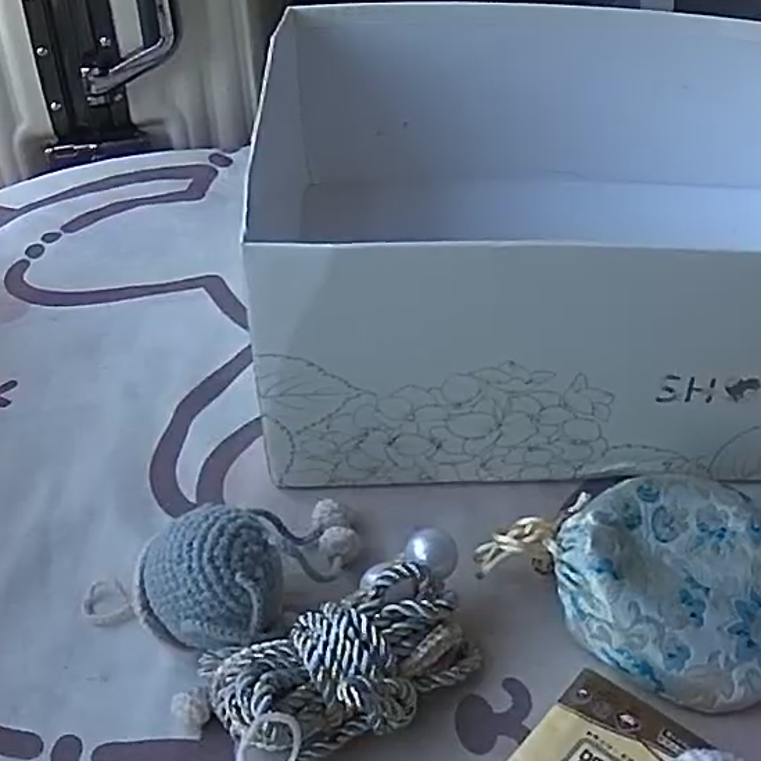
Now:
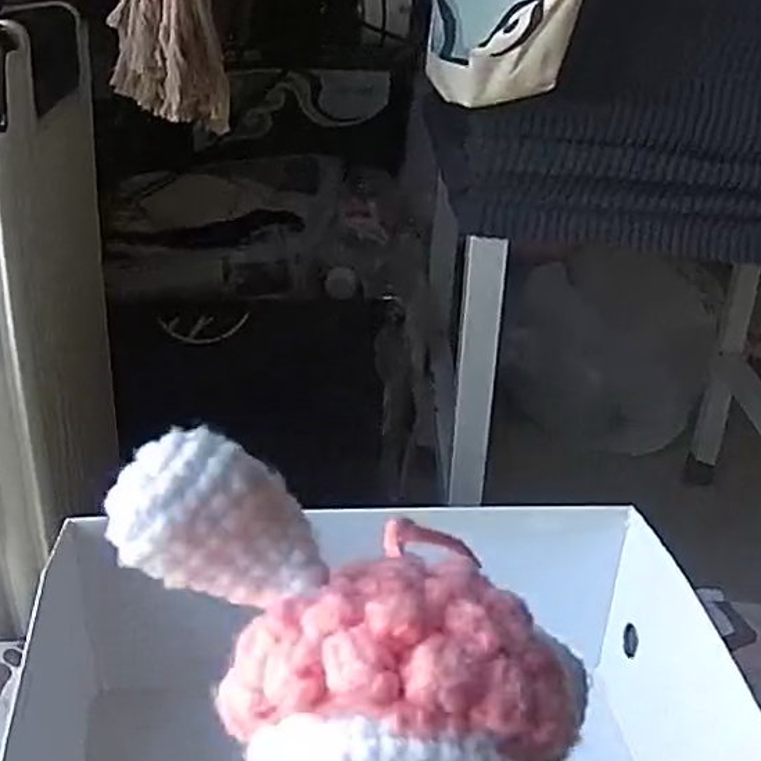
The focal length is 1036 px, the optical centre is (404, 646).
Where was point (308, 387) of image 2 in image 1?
out of view
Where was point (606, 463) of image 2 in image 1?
out of view
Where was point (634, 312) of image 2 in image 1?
out of view
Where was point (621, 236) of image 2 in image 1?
out of view
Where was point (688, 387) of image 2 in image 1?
out of view
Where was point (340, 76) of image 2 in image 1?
out of view
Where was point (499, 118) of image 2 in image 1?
out of view
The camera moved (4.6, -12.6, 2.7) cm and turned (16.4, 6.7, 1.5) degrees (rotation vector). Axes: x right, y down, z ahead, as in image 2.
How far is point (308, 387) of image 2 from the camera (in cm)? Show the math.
In image 1: out of view, so can't triangulate
Estimated depth ≈ 92.8 cm
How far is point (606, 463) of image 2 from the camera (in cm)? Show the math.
In image 1: out of view, so can't triangulate
Estimated depth ≈ 118.0 cm
